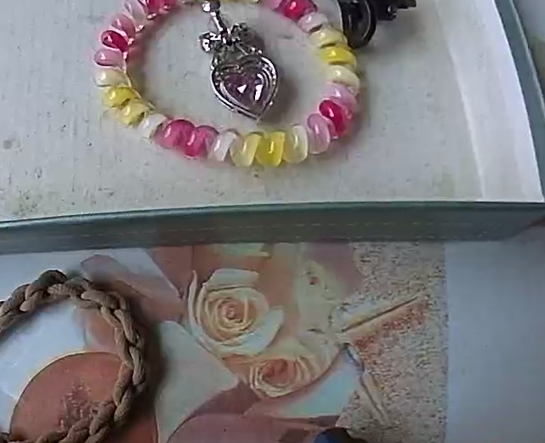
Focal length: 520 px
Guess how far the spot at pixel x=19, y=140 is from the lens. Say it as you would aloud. fourteen centimetres
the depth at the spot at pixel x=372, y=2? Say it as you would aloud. fourteen centimetres
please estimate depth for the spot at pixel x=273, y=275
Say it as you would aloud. fourteen centimetres
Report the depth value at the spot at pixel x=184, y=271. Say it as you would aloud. thirteen centimetres
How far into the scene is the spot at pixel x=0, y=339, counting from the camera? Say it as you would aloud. thirteen centimetres
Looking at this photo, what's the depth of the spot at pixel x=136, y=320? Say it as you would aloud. thirteen centimetres
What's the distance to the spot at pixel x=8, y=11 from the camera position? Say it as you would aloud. fifteen centimetres
